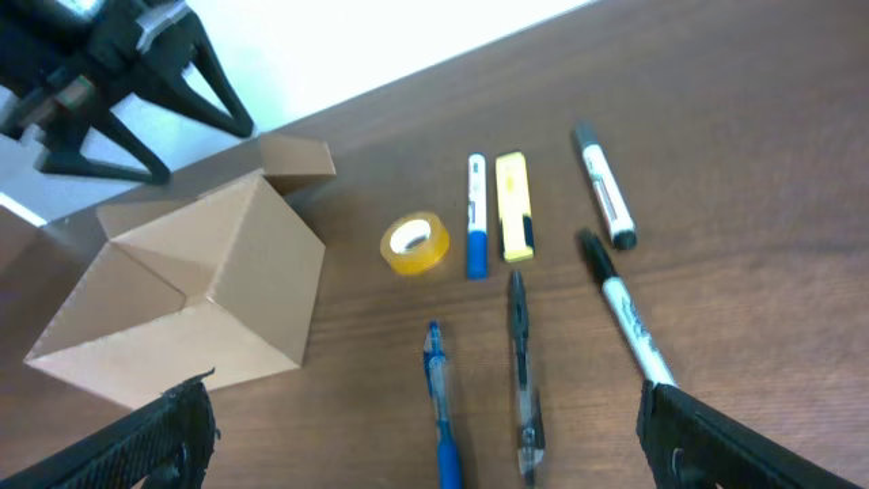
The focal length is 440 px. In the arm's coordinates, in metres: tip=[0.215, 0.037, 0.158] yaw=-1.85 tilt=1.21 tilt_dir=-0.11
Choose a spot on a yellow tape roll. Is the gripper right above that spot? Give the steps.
Yellow tape roll: at (414, 243)
Where the gripper would land: below the picture
Error right in the picture ≈ -0.091 m
Error up in the picture ≈ 0.219 m
Picture right, in the arm's axes = (cos(yaw), sin(yaw)) = (cos(-1.85), sin(-1.85)) = (-0.276, -0.961)
Picture up, in the arm's axes = (-sin(yaw), cos(yaw)) = (0.961, -0.276)
Move = error right * picture right + error up * picture up = -0.091 * (-0.276, -0.961) + 0.219 * (0.961, -0.276) = (0.236, 0.027) m
Goal = tip + move = (0.215, 0.037) + (0.236, 0.027) = (0.451, 0.064) m
Length of the move = sqrt(0.236^2 + 0.027^2) = 0.238 m
Lined up (within 0.02 m)? 0.238 >= 0.02, so no
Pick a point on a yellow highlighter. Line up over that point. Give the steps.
Yellow highlighter: at (511, 175)
Where the gripper would land: below the picture
Error right in the picture ≈ 0.001 m
Error up in the picture ≈ 0.257 m
Picture right, in the arm's axes = (cos(yaw), sin(yaw)) = (cos(-1.85), sin(-1.85)) = (-0.276, -0.961)
Picture up, in the arm's axes = (-sin(yaw), cos(yaw)) = (0.961, -0.276)
Move = error right * picture right + error up * picture up = 0.001 * (-0.276, -0.961) + 0.257 * (0.961, -0.276) = (0.247, -0.072) m
Goal = tip + move = (0.215, 0.037) + (0.247, -0.072) = (0.462, -0.035) m
Length of the move = sqrt(0.247^2 + (-0.072)^2) = 0.257 m
Lined up to begin with (within 0.02 m)? 0.257 >= 0.02, so no
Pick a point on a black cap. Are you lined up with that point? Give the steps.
Black cap: at (595, 256)
Where the gripper would land: below the picture
Error right in the picture ≈ 0.047 m
Error up in the picture ≈ 0.157 m
Picture right, in the arm's axes = (cos(yaw), sin(yaw)) = (cos(-1.85), sin(-1.85)) = (-0.276, -0.961)
Picture up, in the arm's axes = (-sin(yaw), cos(yaw)) = (0.961, -0.276)
Move = error right * picture right + error up * picture up = 0.047 * (-0.276, -0.961) + 0.157 * (0.961, -0.276) = (0.138, -0.088) m
Goal = tip + move = (0.215, 0.037) + (0.138, -0.088) = (0.353, -0.051) m
Length of the move = sqrt(0.138^2 + (-0.088)^2) = 0.164 m
Lined up (within 0.02 m)? 0.164 >= 0.02, so no
